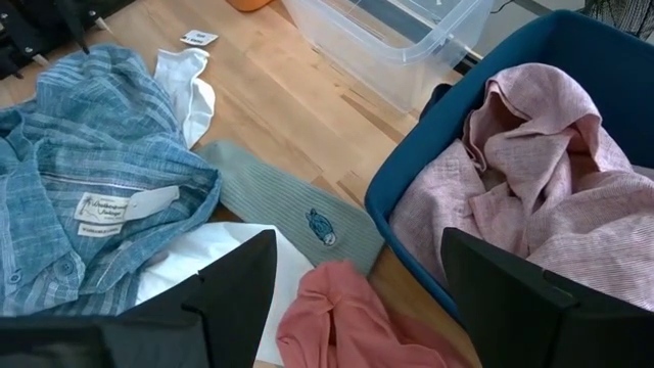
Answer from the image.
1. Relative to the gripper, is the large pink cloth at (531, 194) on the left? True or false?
False
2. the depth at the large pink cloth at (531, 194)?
25.4 cm
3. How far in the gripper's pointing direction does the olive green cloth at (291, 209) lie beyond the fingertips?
25.4 cm
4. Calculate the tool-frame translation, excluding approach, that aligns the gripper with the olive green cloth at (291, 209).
Left 6.0 cm, then down 10.7 cm
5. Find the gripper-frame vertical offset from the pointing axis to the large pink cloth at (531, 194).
Down 4.2 cm
